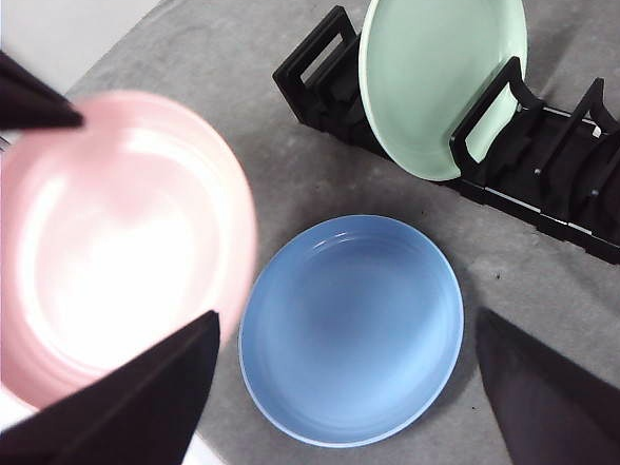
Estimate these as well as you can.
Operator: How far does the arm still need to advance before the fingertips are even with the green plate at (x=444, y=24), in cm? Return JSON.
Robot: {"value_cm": 33.9}
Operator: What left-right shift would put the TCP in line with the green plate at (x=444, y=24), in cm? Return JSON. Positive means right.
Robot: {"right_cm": 8.5}
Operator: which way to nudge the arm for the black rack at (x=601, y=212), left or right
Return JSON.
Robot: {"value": "right"}
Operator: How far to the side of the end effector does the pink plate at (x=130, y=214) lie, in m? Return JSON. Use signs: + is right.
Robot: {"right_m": -0.144}
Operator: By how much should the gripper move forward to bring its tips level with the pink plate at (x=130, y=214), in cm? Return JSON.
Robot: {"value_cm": 19.2}
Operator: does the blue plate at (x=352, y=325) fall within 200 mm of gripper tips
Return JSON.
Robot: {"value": false}
